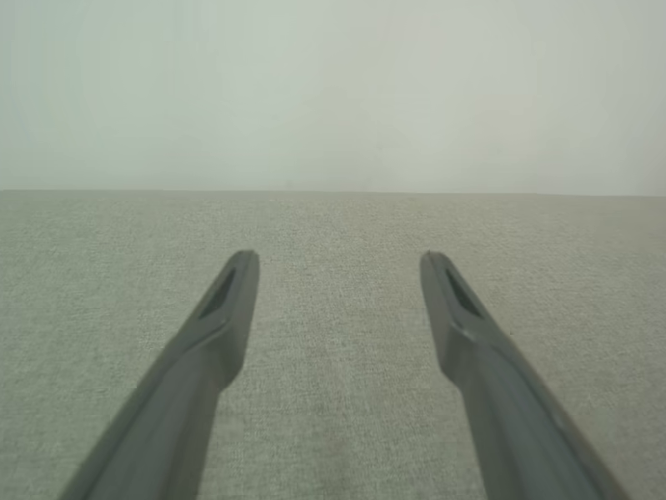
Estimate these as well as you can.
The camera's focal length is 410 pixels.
Judging by eye, the spot at pixel <431, 34> is 20.2 inches from the camera.
Weighing the spot at pixel <316, 201> against the spot at pixel <294, 462> for camera distance, the nearer is the spot at pixel <294, 462>.
From the viewpoint of this photo, the spot at pixel <297, 381> is 7.6 inches away.
